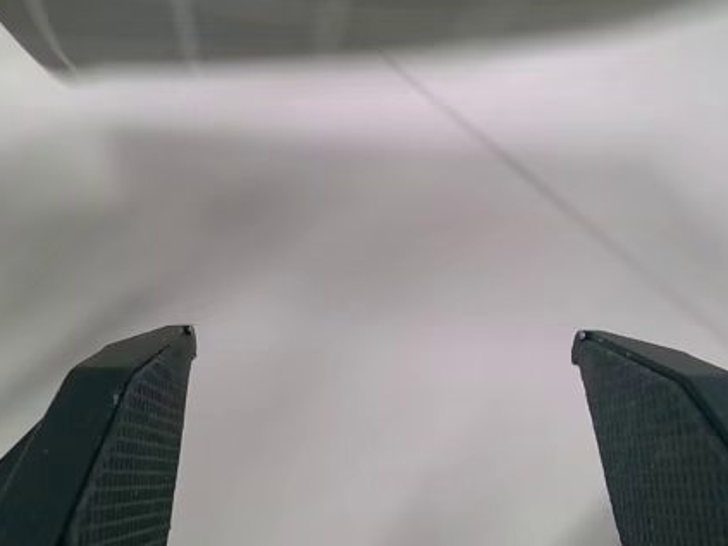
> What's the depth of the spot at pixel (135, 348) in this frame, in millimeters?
87
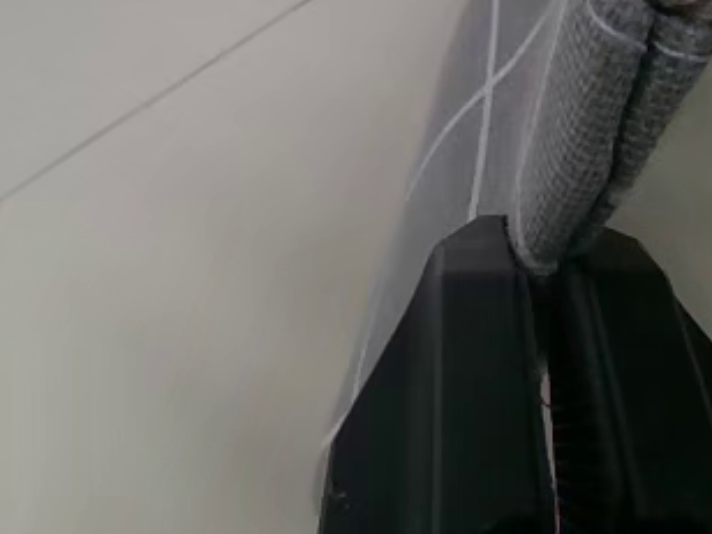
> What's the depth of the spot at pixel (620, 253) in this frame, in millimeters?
77
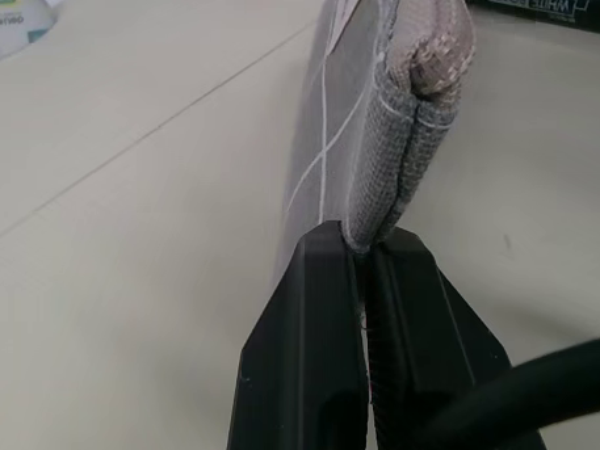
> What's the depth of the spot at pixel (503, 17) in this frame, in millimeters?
251
